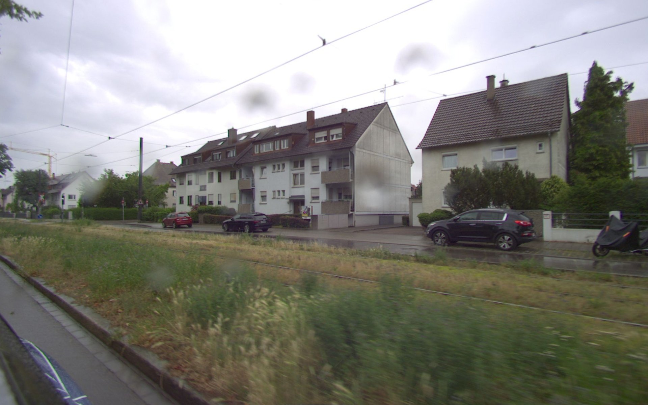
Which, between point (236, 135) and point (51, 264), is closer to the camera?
point (51, 264)

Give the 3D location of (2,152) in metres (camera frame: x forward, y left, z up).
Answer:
(22.88, 21.52, 3.25)

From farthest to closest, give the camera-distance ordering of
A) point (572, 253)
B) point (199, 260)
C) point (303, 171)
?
point (303, 171)
point (572, 253)
point (199, 260)

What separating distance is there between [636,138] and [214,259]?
41036 millimetres

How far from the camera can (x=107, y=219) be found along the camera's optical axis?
2210 inches

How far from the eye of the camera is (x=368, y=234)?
2459 cm

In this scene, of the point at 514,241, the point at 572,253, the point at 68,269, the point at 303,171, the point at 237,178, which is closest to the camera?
the point at 68,269

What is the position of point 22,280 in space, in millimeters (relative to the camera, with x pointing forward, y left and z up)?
(7279, 6416, -1669)

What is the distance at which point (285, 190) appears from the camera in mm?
35215

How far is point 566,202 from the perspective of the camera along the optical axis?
16.1 metres

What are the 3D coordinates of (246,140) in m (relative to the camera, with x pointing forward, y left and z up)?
(46.53, 9.99, 8.20)

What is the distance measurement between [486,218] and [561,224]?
5.68m

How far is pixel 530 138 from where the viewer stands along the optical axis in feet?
68.9

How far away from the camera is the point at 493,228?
1378cm

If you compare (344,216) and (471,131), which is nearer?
(471,131)

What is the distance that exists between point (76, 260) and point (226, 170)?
34.1 m

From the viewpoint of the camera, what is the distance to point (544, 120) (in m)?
21.2

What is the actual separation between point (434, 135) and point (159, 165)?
69.0 m

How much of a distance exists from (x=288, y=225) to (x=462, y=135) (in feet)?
48.7

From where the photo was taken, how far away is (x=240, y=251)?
1357cm

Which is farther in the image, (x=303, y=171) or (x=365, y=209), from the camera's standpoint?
(x=303, y=171)

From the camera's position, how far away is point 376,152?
106ft

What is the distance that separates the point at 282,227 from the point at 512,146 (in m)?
17.7
